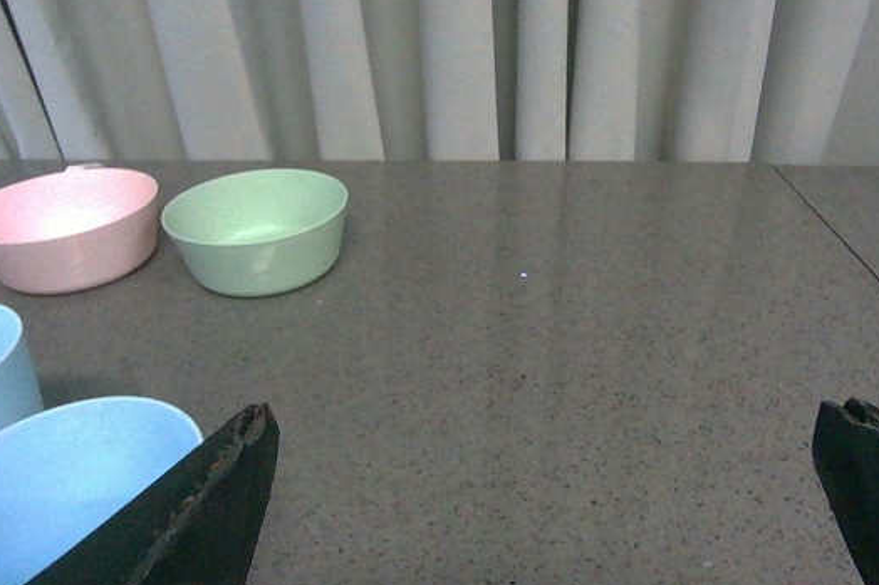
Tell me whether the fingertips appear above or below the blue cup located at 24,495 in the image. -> Above.
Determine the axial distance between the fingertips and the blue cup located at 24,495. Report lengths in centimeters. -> 6.6 centimeters.
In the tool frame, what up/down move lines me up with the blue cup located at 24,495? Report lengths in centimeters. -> Down by 9.4 centimeters.
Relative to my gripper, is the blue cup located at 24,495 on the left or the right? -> Left.
